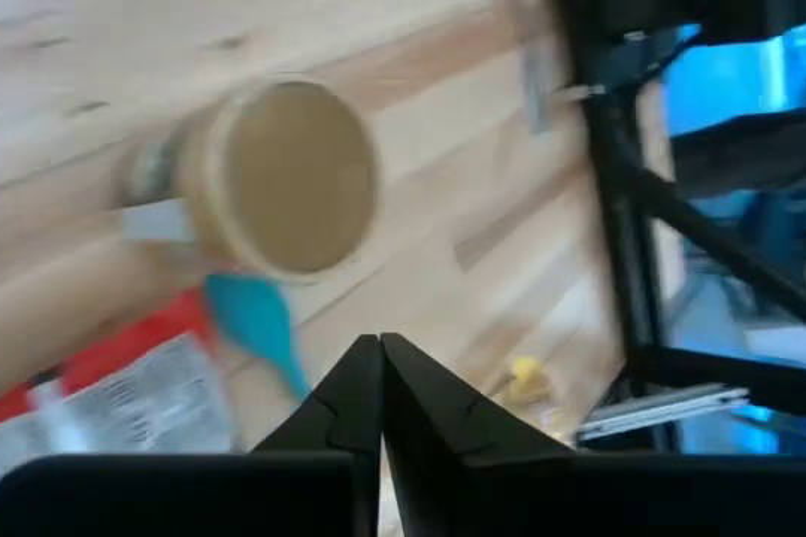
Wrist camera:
What distance separates the red ramen packet at <133, 400> from the tan-lidded cup at <275, 178>? [centimeters] 11.1 cm.
which is nearer, the red ramen packet at <133, 400> or the tan-lidded cup at <275, 178> The tan-lidded cup.
For a 4 cm opening, is the tan-lidded cup at <275, 178> narrow enough? No.
